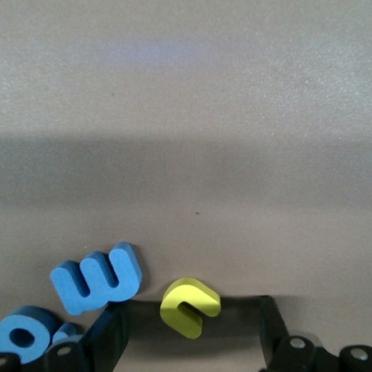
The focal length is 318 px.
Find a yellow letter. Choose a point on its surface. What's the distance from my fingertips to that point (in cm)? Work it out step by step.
Where the fingertips would meet: at (193, 309), depth ≈ 16.4 cm
Yellow letter: at (189, 306), depth ≈ 15.0 cm
Forward = object depth − fingertip depth = 15.0 − 16.4 = -1.4 cm
Right of the fingertips ≈ -0.1 cm
Down from the fingertips ≈ -0.7 cm
Total distance = √(forward² + right² + down²) = √((-1.4)² + (-0.1)² + (-0.7)²) = 1.6 cm
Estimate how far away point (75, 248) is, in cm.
14.3
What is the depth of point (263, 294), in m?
0.151
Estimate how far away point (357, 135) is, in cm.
13.6
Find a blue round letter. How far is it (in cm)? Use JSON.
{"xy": [28, 332], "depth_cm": 15.0}
